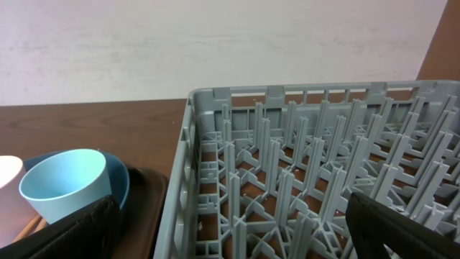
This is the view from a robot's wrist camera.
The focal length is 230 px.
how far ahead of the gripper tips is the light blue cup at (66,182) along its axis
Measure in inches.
Approximately 5.7 inches
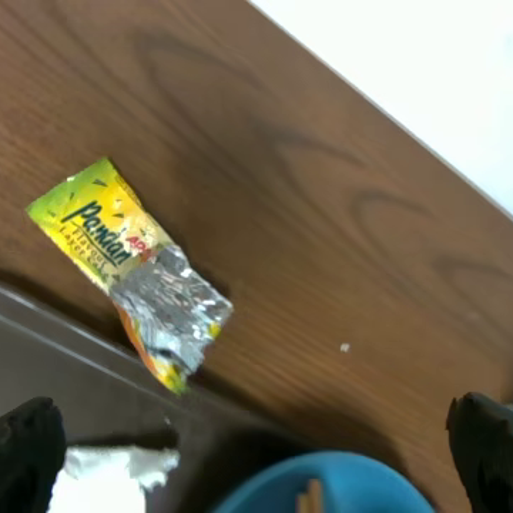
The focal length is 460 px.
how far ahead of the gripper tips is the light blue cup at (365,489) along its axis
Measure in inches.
Approximately 5.1 inches
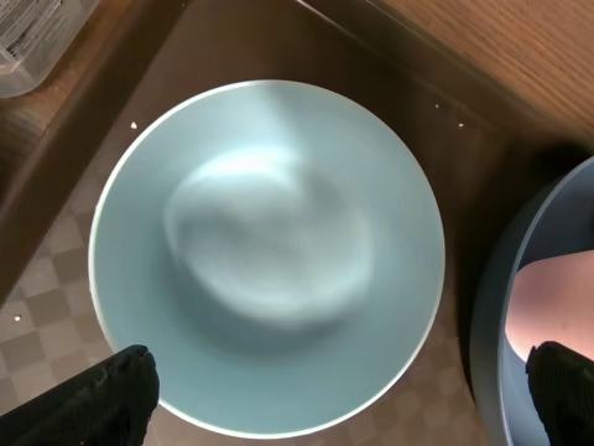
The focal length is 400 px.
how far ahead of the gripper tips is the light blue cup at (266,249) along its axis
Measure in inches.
Approximately 3.2 inches
